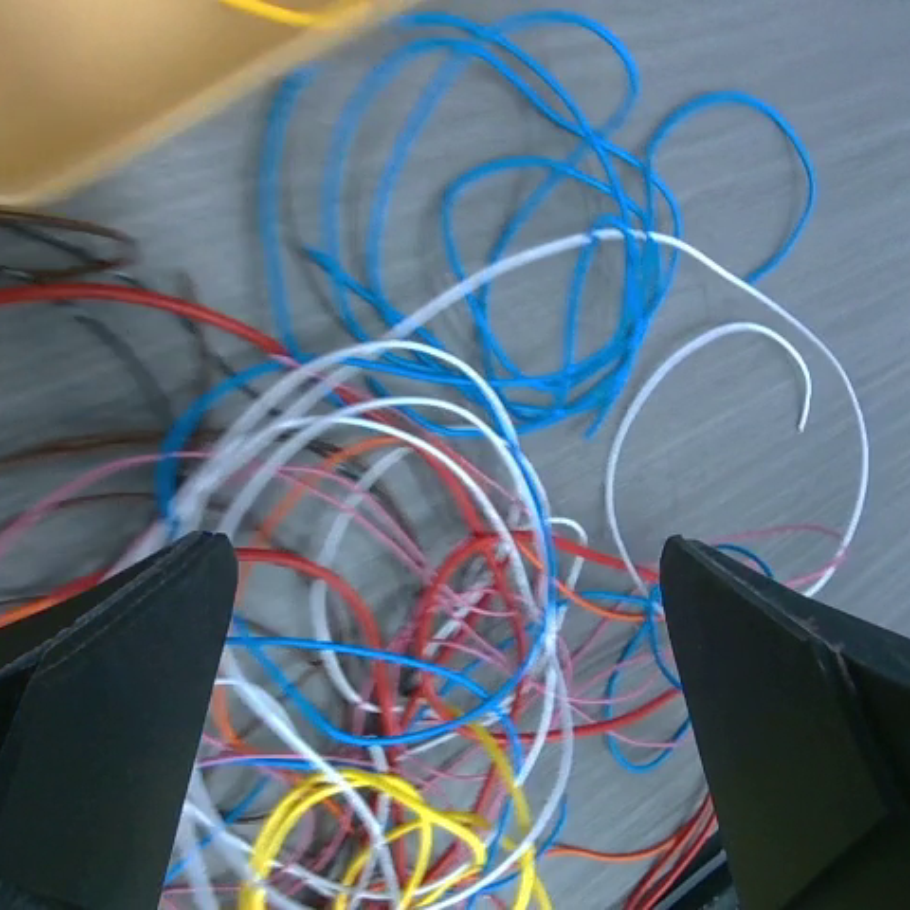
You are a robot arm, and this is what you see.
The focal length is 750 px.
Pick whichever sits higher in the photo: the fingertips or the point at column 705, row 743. the fingertips
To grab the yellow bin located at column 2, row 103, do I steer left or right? left
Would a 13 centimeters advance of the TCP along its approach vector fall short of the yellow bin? no
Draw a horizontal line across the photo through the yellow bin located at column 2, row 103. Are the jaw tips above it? no
